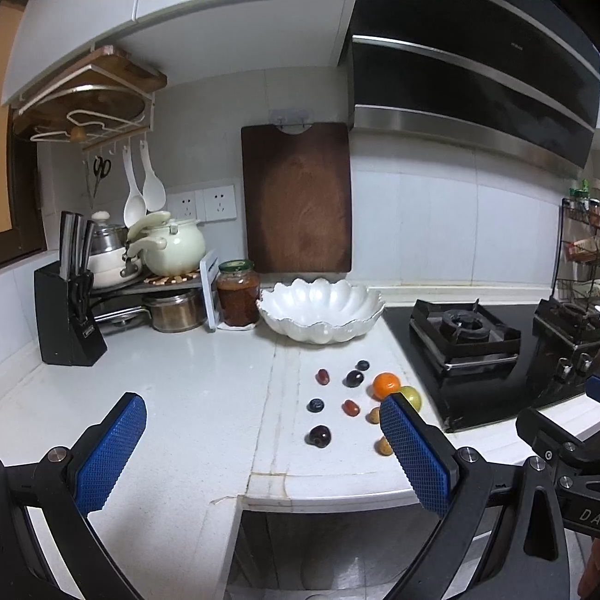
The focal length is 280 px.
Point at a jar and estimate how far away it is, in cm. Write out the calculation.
Position in the image: (238, 299)
Endpoints: (218, 296), (258, 292)
Size in the image = sqrt((258 - 218)^2 + (296 - 292)^2) = 40 px
Real size: about 9.3 cm
Depth = focal length * real size / size in the image = 280 * 9.3 / 40 = 65.1 cm
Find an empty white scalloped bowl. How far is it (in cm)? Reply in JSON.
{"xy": [320, 310], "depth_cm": 70.7}
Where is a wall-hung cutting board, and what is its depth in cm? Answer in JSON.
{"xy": [297, 199], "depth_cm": 65.6}
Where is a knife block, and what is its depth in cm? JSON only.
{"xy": [69, 314], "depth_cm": 48.7}
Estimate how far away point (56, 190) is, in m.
0.560
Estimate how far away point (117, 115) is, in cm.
45.4
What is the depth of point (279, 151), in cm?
61.4
